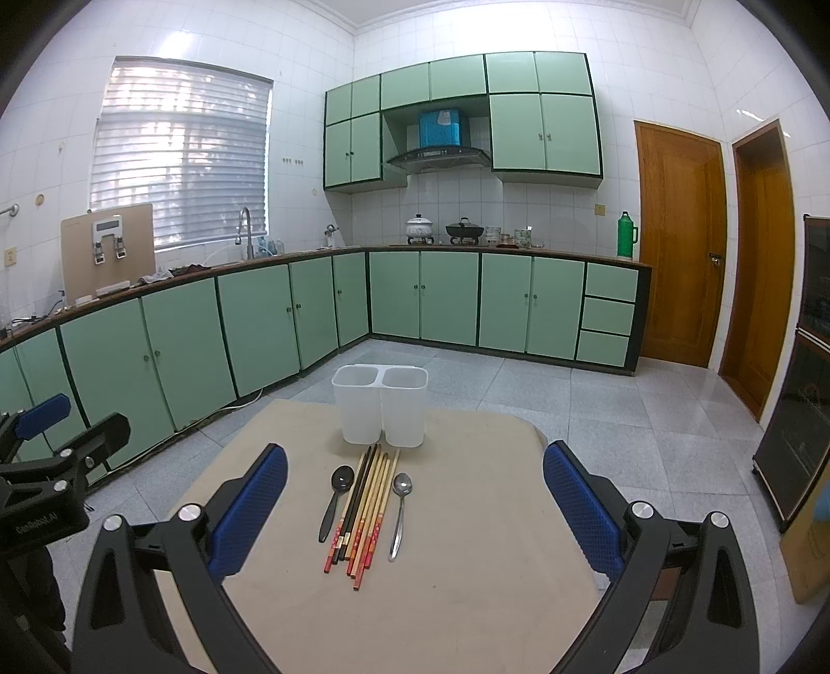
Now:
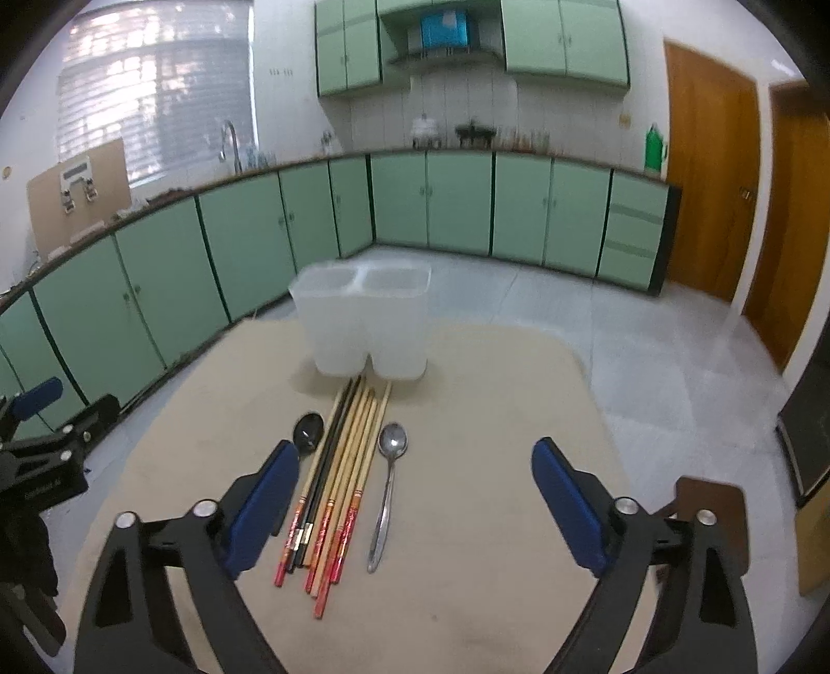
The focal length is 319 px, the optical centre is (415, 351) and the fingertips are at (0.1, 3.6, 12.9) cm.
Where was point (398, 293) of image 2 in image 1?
[406, 386]
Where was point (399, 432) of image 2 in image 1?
[406, 478]
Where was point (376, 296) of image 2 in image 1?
[390, 388]
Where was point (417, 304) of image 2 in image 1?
[420, 394]
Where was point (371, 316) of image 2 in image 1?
[386, 402]
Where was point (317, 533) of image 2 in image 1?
[354, 538]
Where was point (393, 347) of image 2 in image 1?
[402, 425]
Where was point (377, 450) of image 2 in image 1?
[392, 490]
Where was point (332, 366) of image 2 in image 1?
[356, 437]
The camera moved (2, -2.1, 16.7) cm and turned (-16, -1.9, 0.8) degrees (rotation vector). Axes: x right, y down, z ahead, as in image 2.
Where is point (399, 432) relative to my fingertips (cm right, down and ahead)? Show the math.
In image 1: (406, 478)
Lens distortion: too large to triangulate
Estimated depth ≈ 31.2 cm
Right of the camera ≈ -1.6 cm
Down from the camera ≈ 8.1 cm
Offset = (right, down, depth) − fingertips = (-1.6, 8.1, 31.2) − (0.1, 3.6, 12.9) = (-1.7, 4.5, 18.3) cm
If I closed now, would that point be between the fingertips? no
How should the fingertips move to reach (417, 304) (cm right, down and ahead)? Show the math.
In image 1: (420, 394)
Lens distortion: too large to triangulate
Estimated depth ≈ 30.3 cm
Right of the camera = (x − centre x) × depth ÷ focal length = (417 − 415) × 30.3 ÷ 319 = 0.2 cm
Down from the camera = (y − centre y) × depth ÷ focal length = (304 − 351) × 30.3 ÷ 319 = -4.5 cm
Offset = (right, down, depth) − fingertips = (0.2, -4.5, 30.3) − (0.1, 3.6, 12.9) = (0.1, -8.1, 17.4) cm
If I closed now, would that point be between the fingertips? no
